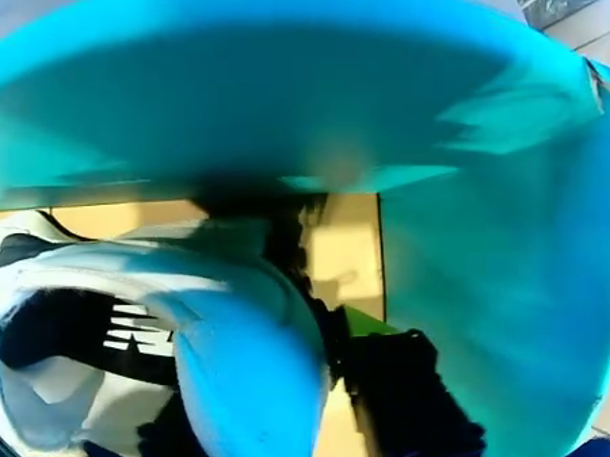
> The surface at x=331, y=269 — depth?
The camera is 159mm from the surface at x=331, y=269.
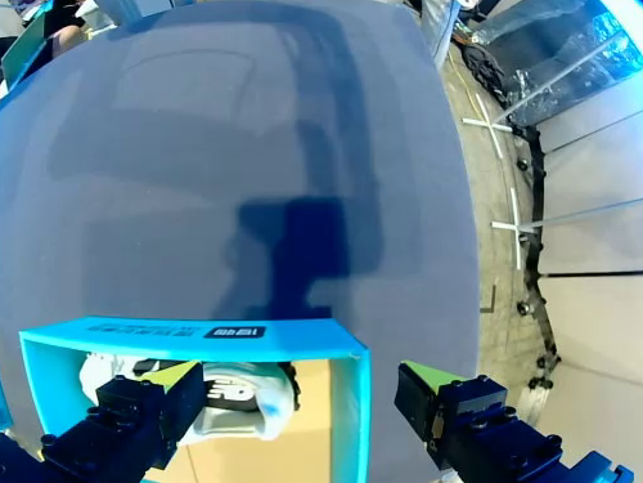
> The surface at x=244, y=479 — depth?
The camera is 275mm from the surface at x=244, y=479.
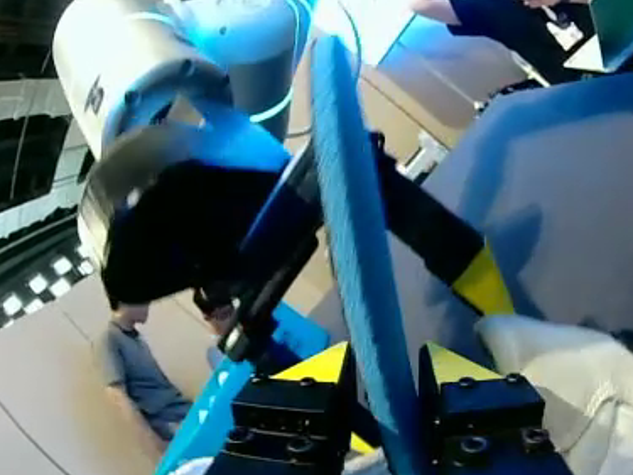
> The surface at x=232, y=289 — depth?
The camera is 172mm from the surface at x=232, y=289.
